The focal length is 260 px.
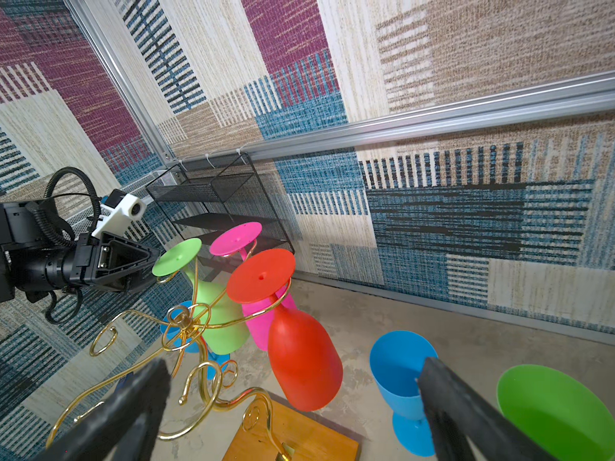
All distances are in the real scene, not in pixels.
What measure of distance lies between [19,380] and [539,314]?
1.14m

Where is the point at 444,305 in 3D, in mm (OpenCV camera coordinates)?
(294, 153, 582)

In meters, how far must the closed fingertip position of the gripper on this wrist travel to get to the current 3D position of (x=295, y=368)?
0.21

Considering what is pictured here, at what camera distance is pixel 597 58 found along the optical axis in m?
0.30

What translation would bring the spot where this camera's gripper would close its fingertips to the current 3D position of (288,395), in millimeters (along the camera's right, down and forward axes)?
(-18, 132, 213)

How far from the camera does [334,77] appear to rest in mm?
438

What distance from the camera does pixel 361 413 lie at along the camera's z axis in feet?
1.50

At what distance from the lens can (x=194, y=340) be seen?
0.28m

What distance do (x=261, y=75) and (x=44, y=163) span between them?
1.915 ft

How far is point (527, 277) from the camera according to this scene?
18.96 inches

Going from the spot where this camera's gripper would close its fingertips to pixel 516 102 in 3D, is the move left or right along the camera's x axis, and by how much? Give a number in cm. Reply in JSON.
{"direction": "right", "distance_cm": 24.5}

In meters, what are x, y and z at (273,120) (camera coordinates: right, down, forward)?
(-0.074, -0.221, 0.551)

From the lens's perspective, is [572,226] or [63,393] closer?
[572,226]

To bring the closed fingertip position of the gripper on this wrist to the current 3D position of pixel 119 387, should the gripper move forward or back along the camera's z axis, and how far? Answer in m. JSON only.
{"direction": "back", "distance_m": 0.020}

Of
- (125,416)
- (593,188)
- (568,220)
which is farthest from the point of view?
(568,220)

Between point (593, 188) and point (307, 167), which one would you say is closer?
point (593, 188)

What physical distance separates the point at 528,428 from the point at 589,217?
0.924 ft

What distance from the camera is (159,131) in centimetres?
78.6

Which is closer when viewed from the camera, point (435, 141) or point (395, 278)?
point (435, 141)

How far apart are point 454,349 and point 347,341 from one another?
19.9cm

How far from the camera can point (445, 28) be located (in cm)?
33.7

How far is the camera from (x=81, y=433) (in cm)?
6.0

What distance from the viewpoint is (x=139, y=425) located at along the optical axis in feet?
0.26

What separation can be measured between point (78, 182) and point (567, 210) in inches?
40.39

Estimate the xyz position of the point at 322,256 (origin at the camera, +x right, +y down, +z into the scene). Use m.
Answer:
(0.039, 0.067, 0.738)

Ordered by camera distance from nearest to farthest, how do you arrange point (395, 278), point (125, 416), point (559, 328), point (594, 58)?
point (125, 416) → point (594, 58) → point (559, 328) → point (395, 278)

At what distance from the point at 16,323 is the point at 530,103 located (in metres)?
1.04
